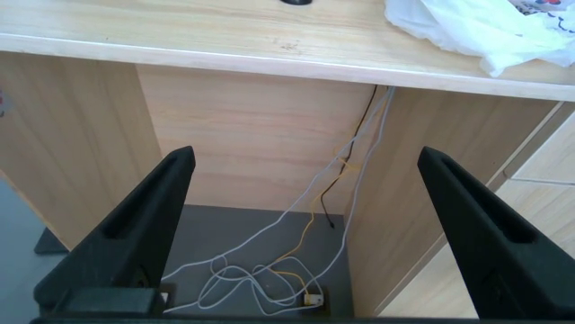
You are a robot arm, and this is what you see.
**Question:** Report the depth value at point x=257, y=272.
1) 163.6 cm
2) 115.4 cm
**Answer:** 2

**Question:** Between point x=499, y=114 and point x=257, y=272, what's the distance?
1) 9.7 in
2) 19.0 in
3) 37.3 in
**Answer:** 3

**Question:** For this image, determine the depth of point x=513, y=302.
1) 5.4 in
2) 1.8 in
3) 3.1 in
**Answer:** 3

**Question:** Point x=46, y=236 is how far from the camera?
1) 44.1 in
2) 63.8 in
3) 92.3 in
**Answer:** 1

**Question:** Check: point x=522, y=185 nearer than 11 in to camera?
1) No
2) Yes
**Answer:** 1

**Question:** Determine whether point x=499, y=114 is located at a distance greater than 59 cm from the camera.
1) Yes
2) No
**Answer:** 2

